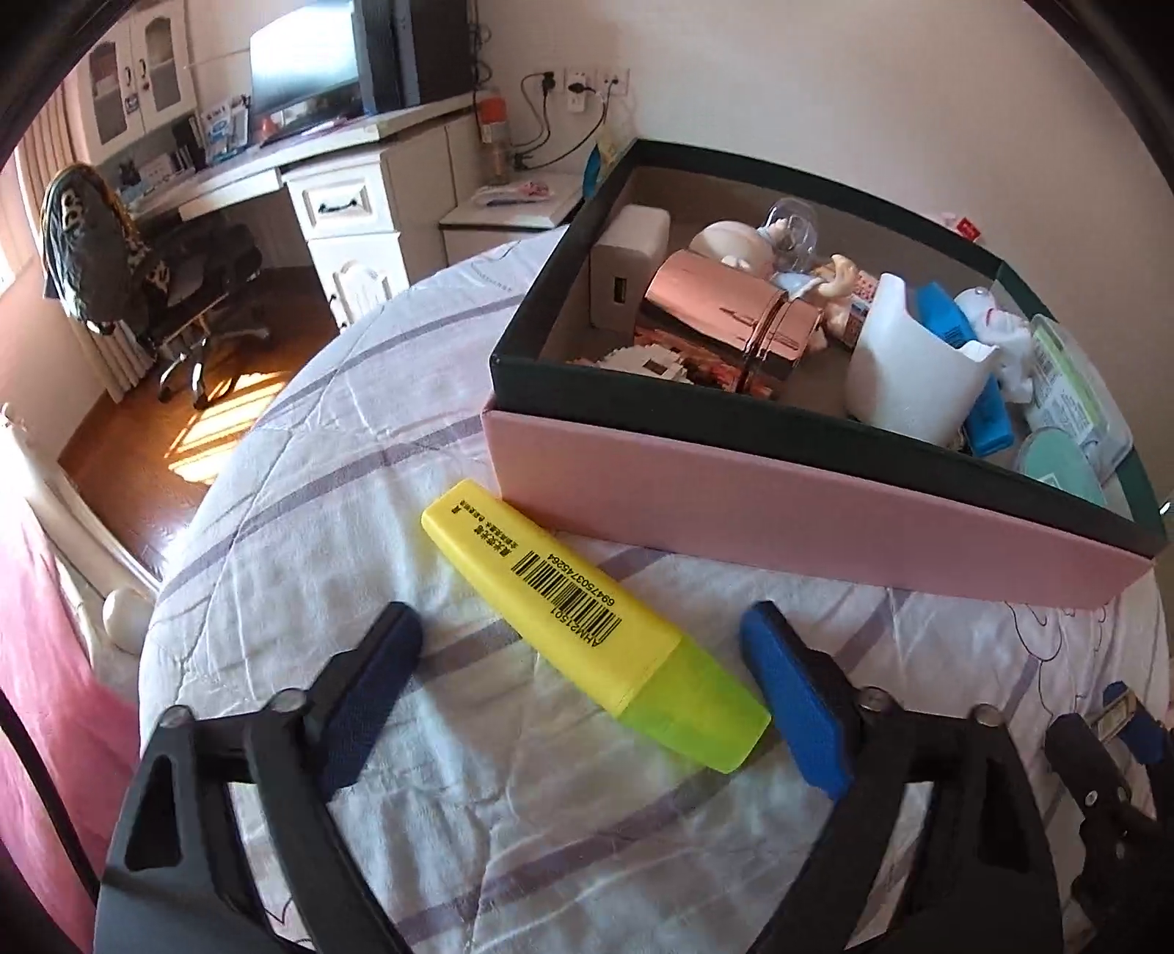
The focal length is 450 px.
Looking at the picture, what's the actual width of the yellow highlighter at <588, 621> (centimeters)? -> 2.4 cm
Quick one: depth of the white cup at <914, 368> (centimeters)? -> 11.6 cm
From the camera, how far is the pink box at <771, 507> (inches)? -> 3.8 in
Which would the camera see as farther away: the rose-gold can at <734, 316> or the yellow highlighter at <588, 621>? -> The rose-gold can
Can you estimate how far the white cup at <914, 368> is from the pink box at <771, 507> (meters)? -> 0.082 m
